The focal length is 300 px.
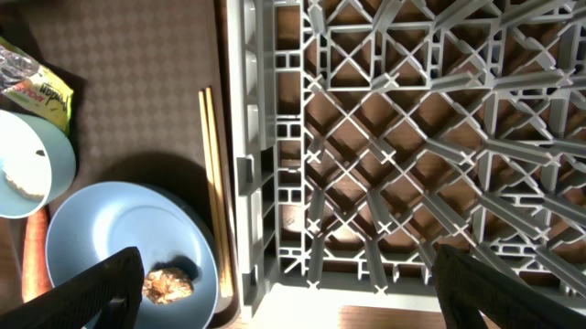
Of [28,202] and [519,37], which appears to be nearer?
[519,37]

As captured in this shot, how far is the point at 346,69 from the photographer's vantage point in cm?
28.2

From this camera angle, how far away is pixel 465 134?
27.7 cm

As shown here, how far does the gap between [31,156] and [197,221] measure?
0.750 feet

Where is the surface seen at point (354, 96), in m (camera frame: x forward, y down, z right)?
(0.288, -0.065, 0.062)

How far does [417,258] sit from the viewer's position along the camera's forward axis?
0.306 m

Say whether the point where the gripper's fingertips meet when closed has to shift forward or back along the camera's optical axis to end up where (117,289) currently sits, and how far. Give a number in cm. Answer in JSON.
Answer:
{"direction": "back", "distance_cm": 1.7}

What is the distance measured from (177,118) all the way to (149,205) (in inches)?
4.24

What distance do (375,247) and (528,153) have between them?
0.500ft

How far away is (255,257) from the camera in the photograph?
246 millimetres

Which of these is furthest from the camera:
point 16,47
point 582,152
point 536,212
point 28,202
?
point 28,202

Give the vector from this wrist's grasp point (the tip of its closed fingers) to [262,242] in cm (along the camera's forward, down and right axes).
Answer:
(16.7, 3.5, -2.4)

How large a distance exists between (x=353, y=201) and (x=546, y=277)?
203mm

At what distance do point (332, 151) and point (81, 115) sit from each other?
292 millimetres

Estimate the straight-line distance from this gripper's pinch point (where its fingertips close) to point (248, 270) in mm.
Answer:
155

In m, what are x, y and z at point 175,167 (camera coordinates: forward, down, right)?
(0.335, 0.005, -0.130)

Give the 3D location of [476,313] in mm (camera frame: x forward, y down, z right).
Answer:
(69, 35, 44)

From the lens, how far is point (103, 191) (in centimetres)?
31.6

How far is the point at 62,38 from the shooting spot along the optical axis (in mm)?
328

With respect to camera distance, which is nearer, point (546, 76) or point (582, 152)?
point (546, 76)

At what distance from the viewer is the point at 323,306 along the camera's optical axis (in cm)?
34.2

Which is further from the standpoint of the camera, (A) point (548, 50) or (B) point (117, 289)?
(A) point (548, 50)

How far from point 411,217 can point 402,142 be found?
0.074m

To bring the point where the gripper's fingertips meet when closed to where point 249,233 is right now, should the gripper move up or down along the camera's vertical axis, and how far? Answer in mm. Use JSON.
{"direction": "down", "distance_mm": 21}

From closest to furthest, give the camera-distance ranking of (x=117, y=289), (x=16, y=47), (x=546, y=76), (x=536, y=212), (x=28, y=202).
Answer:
1. (x=117, y=289)
2. (x=546, y=76)
3. (x=536, y=212)
4. (x=16, y=47)
5. (x=28, y=202)

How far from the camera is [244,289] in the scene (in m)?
0.245

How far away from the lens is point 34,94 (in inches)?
12.90
